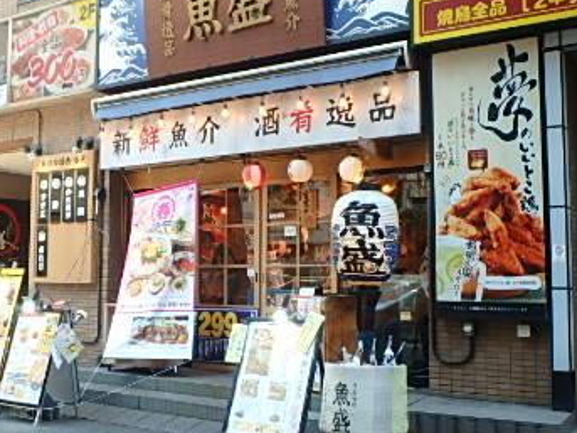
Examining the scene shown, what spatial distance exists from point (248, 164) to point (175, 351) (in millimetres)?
2835

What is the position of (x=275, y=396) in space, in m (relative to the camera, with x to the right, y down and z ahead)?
(-0.13, 1.73, 6.89)

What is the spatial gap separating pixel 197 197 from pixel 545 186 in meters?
4.86

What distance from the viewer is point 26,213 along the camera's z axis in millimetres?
18124

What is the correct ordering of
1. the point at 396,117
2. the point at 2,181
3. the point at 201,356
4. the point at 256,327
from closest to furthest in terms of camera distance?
the point at 256,327 < the point at 396,117 < the point at 201,356 < the point at 2,181

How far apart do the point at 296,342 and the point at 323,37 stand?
4309 mm

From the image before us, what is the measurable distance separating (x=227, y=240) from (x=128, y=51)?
3291mm

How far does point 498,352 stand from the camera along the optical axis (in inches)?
310

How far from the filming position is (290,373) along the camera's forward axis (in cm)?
690

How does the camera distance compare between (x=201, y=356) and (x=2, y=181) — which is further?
(x=2, y=181)

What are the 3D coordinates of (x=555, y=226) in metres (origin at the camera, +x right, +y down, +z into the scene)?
(2.80, 0.11, 7.46)

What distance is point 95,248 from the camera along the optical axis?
1167 centimetres

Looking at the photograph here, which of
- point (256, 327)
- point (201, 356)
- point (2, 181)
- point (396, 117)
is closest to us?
point (256, 327)

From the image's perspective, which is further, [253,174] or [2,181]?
[2,181]

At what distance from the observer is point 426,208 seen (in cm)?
965

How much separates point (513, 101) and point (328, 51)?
2728 mm

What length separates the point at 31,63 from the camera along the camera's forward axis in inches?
498

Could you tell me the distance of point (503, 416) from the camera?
7.03 m

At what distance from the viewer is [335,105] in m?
9.23

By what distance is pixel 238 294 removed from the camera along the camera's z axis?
1124 centimetres

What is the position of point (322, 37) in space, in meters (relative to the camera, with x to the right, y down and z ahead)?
(0.44, -2.29, 9.40)

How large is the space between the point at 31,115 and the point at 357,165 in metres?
6.95

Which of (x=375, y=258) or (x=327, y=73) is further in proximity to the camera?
(x=327, y=73)
